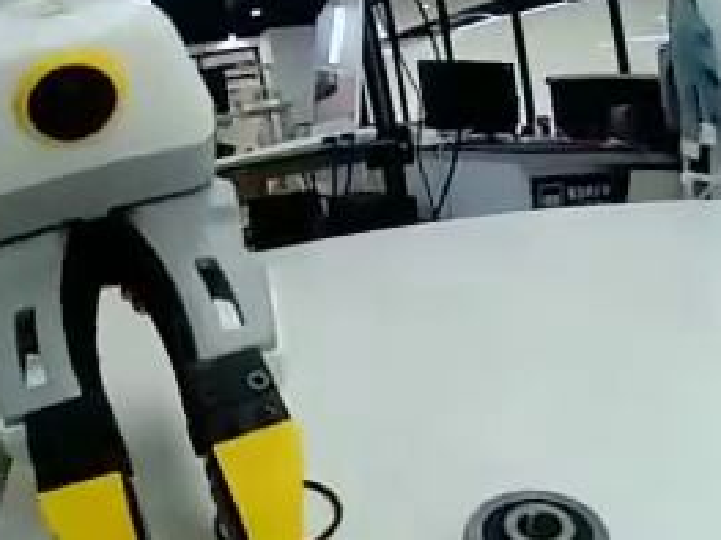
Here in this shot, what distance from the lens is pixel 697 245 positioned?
0.567 m

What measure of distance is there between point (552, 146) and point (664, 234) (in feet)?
4.731

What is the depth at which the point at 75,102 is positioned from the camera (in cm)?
13.0

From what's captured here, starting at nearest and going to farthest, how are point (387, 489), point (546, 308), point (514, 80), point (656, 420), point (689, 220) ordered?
point (387, 489)
point (656, 420)
point (546, 308)
point (689, 220)
point (514, 80)

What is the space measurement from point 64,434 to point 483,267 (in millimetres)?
422

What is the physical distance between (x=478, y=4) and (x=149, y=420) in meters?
3.822

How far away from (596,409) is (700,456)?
5.5cm

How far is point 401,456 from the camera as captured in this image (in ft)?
0.720

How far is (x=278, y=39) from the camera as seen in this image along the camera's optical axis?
421.9cm

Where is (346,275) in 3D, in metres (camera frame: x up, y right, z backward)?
(-0.005, -0.012, -0.514)

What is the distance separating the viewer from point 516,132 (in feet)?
7.996

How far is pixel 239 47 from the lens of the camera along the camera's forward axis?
13.642 feet

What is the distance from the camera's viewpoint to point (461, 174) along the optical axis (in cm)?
213.3

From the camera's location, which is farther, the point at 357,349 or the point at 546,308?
the point at 546,308

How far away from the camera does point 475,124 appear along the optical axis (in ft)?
7.811

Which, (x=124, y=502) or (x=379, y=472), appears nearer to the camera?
(x=124, y=502)

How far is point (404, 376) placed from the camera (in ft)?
0.963

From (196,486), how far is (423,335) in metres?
0.181

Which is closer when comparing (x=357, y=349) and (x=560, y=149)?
(x=357, y=349)

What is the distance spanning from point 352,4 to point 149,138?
0.709 meters

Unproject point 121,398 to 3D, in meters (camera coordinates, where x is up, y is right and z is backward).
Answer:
(-0.069, -0.131, -0.297)

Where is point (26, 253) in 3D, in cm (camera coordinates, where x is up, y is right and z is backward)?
(0.9, -9.3, -14.8)

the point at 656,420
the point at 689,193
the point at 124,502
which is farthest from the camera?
the point at 689,193
